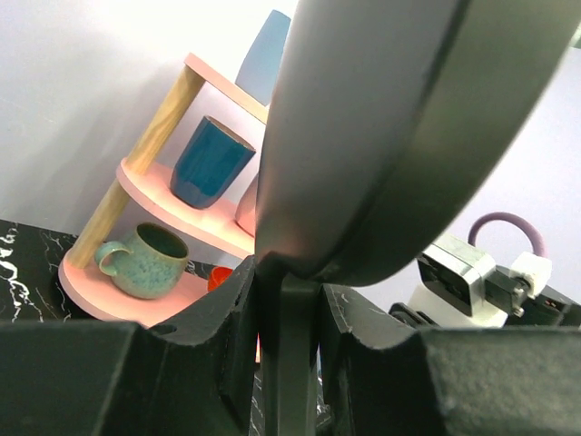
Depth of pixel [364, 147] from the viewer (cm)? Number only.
6.6
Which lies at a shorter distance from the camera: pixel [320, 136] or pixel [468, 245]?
pixel [320, 136]
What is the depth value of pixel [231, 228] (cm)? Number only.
52.3
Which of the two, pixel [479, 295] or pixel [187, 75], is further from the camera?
pixel [187, 75]
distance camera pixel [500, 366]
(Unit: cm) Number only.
3.4
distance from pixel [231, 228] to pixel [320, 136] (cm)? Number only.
45.2
